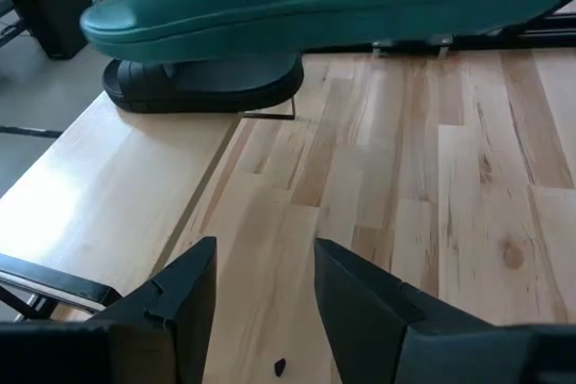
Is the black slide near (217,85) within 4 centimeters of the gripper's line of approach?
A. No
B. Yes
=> A
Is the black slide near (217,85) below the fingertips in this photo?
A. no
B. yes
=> A
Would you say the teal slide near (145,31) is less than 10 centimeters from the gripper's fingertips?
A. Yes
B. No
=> B
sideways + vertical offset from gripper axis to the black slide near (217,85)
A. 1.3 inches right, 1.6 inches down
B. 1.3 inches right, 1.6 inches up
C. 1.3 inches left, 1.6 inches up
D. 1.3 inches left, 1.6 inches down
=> C
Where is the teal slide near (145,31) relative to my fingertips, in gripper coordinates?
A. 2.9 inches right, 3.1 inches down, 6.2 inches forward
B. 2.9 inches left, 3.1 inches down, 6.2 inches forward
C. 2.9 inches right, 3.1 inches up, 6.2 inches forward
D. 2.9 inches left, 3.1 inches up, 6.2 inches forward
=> D
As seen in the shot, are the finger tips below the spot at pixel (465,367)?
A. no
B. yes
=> A
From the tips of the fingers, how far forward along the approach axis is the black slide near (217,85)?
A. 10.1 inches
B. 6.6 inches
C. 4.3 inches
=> A
